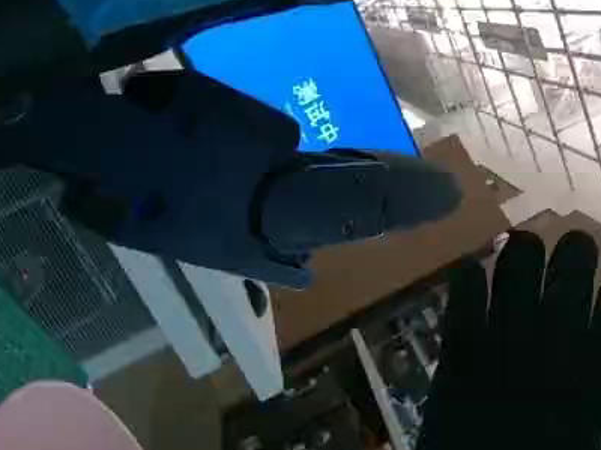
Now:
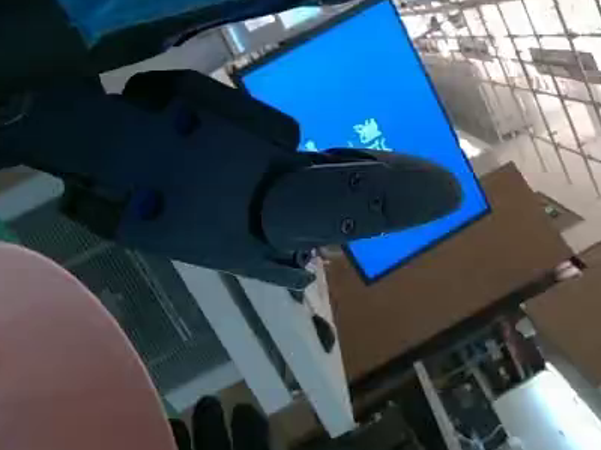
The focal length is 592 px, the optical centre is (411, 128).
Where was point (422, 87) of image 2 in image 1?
[364, 50]
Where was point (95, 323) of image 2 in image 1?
moved
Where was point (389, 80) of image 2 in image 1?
[330, 40]
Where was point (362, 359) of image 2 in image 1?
[297, 326]
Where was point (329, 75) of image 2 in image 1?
[267, 33]
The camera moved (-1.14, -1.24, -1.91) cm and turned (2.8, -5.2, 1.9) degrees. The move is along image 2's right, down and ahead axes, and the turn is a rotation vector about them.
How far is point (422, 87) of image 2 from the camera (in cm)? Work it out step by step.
Same point in image 1: (364, 50)
Lens distortion: small
Without the rotation = (364, 50) rotated by (-2.8, 5.2, -1.9) degrees = (416, 80)
Disparity in y = 80 - 87 = -7 px, too small to triangulate
Depth: about 104.7 cm
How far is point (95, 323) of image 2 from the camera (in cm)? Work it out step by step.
Same point in image 1: it moved, so can't triangulate
Depth: about 31.1 cm
